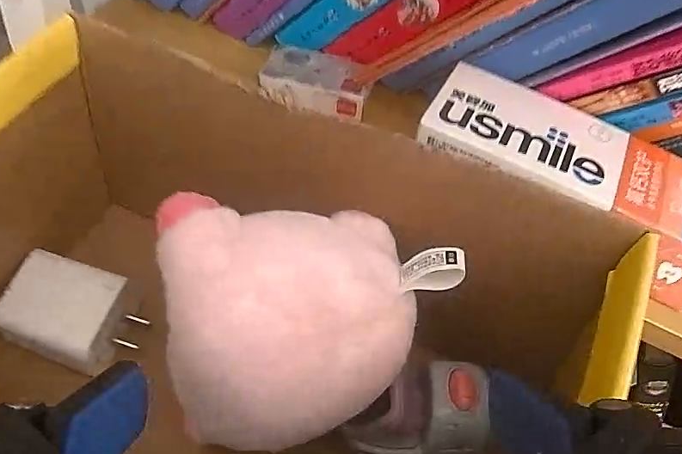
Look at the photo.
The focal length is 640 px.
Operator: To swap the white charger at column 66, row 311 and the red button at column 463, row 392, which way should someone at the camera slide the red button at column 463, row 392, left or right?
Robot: Left.
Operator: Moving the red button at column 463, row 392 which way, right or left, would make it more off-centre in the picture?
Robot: Right.
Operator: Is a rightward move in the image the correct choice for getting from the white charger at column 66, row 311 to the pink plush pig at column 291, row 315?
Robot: Yes.
